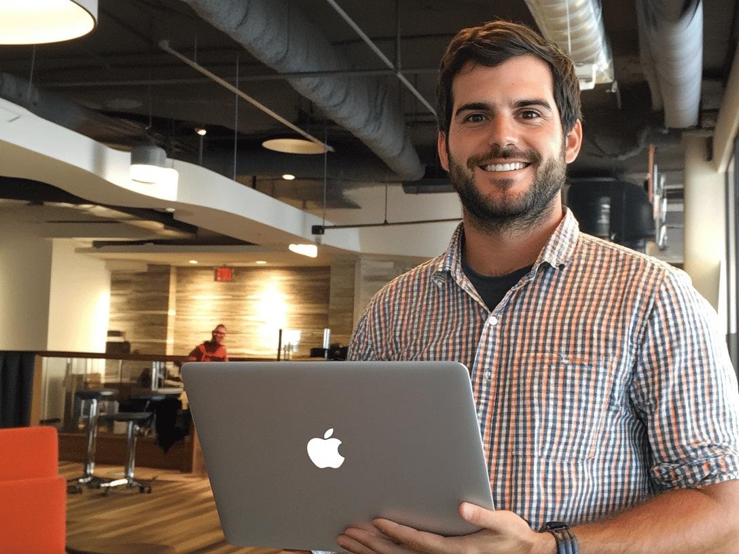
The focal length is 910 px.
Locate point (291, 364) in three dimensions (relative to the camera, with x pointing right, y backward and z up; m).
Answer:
(-0.11, -1.24, -0.12)

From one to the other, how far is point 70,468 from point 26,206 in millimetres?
5496

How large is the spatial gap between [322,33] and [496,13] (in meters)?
1.35

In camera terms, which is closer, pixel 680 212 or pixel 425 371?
pixel 425 371

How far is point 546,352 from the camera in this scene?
4.67 feet

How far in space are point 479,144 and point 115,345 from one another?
15445 millimetres

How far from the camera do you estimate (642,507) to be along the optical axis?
130cm

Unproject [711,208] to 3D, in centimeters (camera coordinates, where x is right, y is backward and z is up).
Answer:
(312, -820, 63)

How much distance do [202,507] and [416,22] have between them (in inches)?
170

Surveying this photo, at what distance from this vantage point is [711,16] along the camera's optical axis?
6.48 meters

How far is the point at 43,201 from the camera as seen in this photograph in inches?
439

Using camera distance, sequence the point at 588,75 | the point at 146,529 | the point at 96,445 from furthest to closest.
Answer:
the point at 96,445, the point at 146,529, the point at 588,75

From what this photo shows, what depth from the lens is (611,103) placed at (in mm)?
8831

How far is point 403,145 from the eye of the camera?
912 centimetres

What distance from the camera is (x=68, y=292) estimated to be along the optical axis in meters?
15.1

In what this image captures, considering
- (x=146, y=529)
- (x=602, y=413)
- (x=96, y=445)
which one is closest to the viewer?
(x=602, y=413)

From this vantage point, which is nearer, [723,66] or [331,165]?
[723,66]

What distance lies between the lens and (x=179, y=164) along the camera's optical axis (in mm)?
9121

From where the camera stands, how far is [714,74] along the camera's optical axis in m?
7.44

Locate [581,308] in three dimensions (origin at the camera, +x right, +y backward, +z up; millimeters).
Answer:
(337, -1436, -50)

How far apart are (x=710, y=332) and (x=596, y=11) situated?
3.44m

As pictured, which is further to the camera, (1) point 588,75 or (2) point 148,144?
(2) point 148,144

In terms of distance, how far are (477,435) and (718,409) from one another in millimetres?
399
